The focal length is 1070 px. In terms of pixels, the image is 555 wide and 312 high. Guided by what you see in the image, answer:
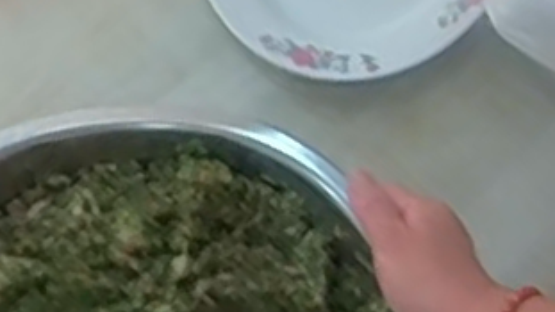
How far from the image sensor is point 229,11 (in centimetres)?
80.7

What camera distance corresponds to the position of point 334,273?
664 mm

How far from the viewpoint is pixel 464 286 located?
569mm

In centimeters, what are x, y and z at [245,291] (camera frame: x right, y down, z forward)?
(-1.9, 8.4, 66.6)

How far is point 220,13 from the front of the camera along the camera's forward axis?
0.808m

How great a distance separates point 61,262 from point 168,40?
0.718 feet

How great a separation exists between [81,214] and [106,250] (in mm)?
27

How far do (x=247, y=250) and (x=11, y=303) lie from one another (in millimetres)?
140

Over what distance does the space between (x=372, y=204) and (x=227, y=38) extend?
0.236 metres

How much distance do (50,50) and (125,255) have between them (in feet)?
0.691

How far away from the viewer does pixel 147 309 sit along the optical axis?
25.80 inches

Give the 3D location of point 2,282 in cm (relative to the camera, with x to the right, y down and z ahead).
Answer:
(-16.1, 7.5, 65.2)

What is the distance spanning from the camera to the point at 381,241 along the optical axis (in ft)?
1.980

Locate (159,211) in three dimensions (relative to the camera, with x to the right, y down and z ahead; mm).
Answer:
(-71, 34, 661)

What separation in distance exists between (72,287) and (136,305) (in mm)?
39

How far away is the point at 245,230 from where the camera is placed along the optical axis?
2.186 ft

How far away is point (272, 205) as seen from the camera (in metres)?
0.666

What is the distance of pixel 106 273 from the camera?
2.150 feet
